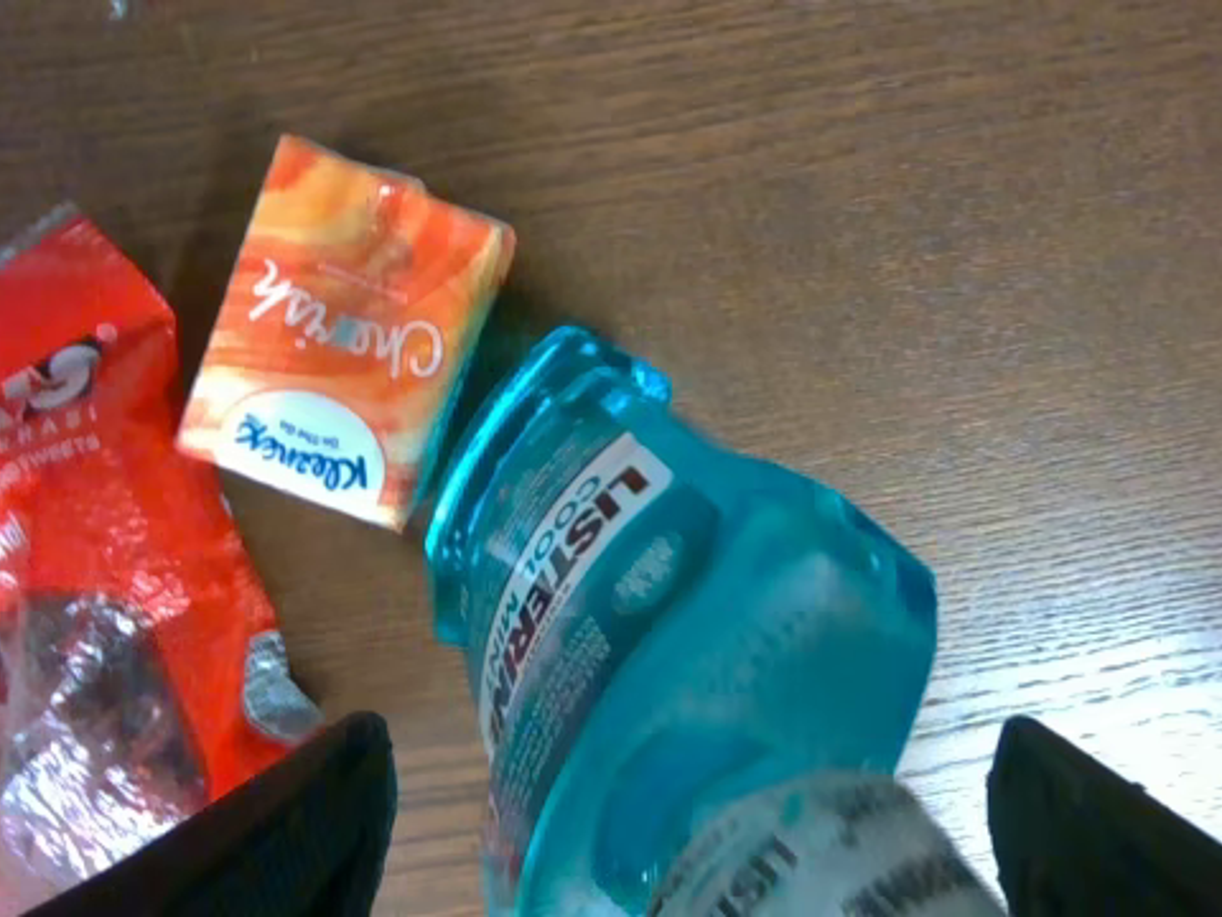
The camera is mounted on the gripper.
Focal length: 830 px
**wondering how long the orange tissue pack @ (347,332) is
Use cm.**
about 7.8 cm

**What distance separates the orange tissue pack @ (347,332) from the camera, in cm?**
about 18.7 cm

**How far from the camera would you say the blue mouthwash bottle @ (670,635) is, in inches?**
about 4.1 in

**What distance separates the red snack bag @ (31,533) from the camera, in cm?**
about 17.9 cm

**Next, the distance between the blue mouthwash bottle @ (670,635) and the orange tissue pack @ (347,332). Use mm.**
about 122 mm

